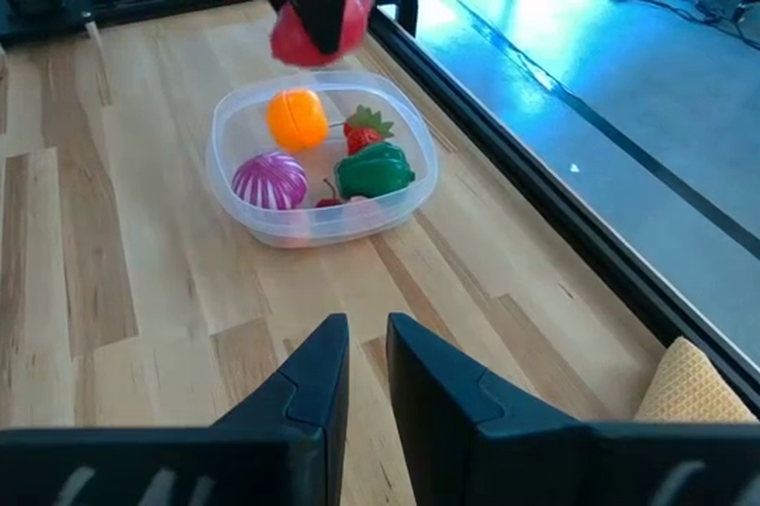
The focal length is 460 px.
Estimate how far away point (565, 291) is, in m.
0.324
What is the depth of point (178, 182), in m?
0.395
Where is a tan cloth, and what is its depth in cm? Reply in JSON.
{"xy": [691, 395], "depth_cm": 25.3}
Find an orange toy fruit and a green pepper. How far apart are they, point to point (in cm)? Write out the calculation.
Orange toy fruit: pixel (297, 118), depth ≈ 37.3 cm
Green pepper: pixel (375, 174), depth ≈ 34.4 cm
Difference across the image ≈ 7.9 cm
Depth difference = 37.3 − 34.4 = 2.9 cm
Distance = √(difference across the image² + depth difference²) = √(7.9² + 2.9²) = 8.4 cm
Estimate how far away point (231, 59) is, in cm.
51.6
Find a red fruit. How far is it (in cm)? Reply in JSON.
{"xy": [363, 135], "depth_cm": 37.7}
